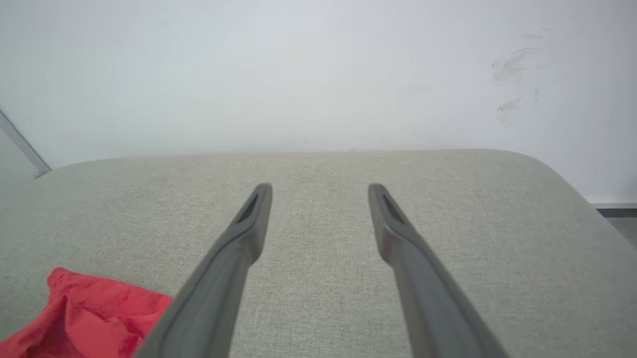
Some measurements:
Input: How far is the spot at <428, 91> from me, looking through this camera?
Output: Roughly 53.4 cm.
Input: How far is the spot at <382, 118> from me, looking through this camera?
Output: Roughly 58.3 cm.
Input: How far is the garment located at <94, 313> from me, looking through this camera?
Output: Roughly 22.8 cm.
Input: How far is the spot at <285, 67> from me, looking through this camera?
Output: Roughly 54.3 cm.
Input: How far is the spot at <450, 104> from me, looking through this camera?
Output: Roughly 54.2 cm.
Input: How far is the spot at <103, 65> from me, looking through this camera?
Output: Roughly 58.8 cm.
